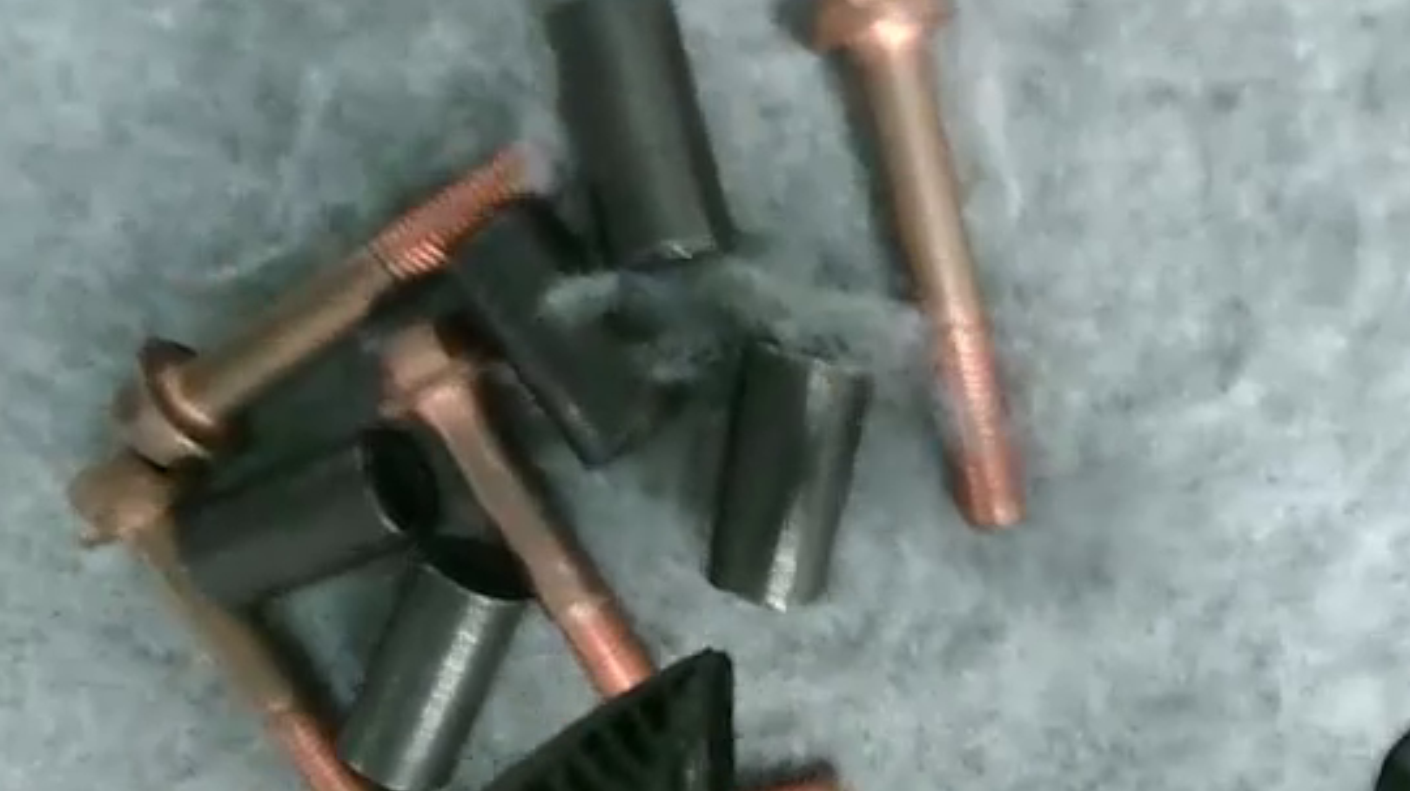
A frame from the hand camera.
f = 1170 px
The range from the camera to the sleeve is 15.3 centimeters.
In reality, the sleeve is 1.8 centimeters wide.
At its longest, the sleeve measures roughly 3.4 centimeters.
